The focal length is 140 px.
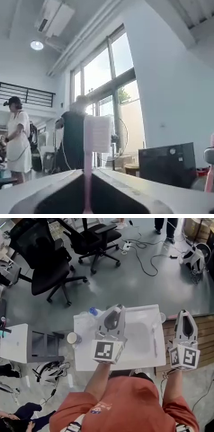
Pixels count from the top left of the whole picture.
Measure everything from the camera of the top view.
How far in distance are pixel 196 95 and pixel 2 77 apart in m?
7.02

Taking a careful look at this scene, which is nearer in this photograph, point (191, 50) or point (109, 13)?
point (191, 50)

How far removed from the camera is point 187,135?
2146mm

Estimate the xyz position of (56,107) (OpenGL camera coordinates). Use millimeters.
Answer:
(-2471, -29, -6338)

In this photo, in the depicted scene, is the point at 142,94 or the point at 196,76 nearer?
the point at 196,76

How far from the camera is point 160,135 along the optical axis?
8.169 ft

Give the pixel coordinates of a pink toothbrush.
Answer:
(86, 192)

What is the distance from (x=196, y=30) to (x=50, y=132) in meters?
6.43

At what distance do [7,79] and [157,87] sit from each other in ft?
20.27

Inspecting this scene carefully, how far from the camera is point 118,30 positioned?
4.36 metres

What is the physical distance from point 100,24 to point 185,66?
339.7 cm

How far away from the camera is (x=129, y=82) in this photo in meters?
3.70

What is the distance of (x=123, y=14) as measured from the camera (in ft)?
12.12

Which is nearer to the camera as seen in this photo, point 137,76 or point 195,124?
point 195,124

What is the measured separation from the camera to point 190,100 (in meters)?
2.20

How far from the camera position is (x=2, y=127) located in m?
6.51

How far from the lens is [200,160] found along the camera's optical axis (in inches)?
75.89

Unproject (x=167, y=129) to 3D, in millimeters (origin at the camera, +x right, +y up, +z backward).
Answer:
(1100, -412, -2407)
